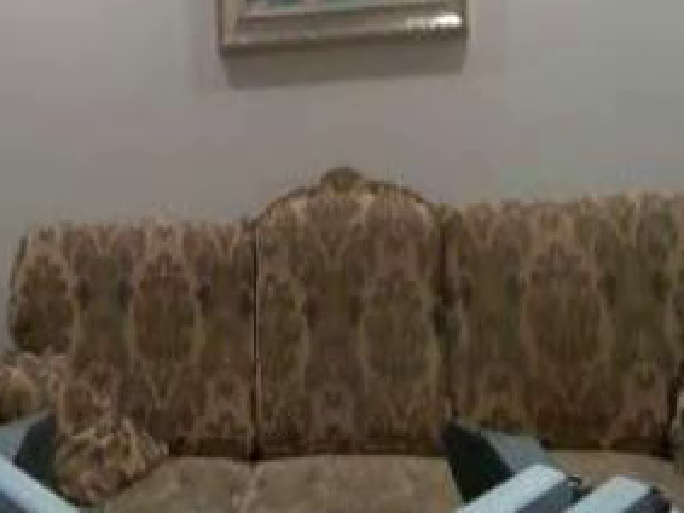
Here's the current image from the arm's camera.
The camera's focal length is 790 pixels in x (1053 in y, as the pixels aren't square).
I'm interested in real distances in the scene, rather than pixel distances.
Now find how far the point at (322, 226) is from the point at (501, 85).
about 73 cm
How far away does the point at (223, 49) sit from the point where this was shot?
about 262 cm
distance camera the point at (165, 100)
about 263 cm
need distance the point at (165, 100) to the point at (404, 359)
about 104 cm
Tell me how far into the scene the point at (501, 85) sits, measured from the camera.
about 267 cm
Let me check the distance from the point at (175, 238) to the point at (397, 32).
about 90 cm
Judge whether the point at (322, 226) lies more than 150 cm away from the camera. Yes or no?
yes
